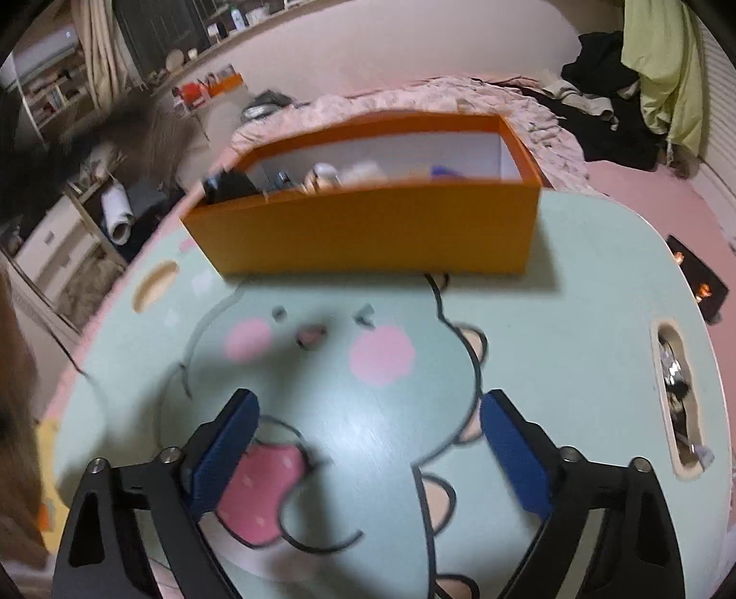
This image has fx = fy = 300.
1. I'm trying to figure out if the orange box at 369,229 or the spot at pixel 218,87 is closer to the camera. Which? Tell me briefly.
I'd say the orange box at 369,229.
2. I'm trying to figure out if the spot at pixel 503,209 or the spot at pixel 440,117 is closer to the camera. Which? Tell me briefly.
I'd say the spot at pixel 503,209.
3. I'm trying to figure out if the spot at pixel 324,409 or the spot at pixel 373,59 is closer to the camera. Which? Tell me briefly.
I'd say the spot at pixel 324,409.
4. I'm trying to figure out if the spot at pixel 515,515 or the spot at pixel 594,394 is closer to the camera. Which? Tell me briefly.
I'd say the spot at pixel 515,515.
5. Tell me the distance between the orange box at 369,229 and the spot at pixel 324,409. Tell me briefly.
Looks like 10.0 cm.
6. What is the direct line distance between the spot at pixel 218,87 and the spot at pixel 503,209? Tell me briefly.
Estimated: 155.4 cm.
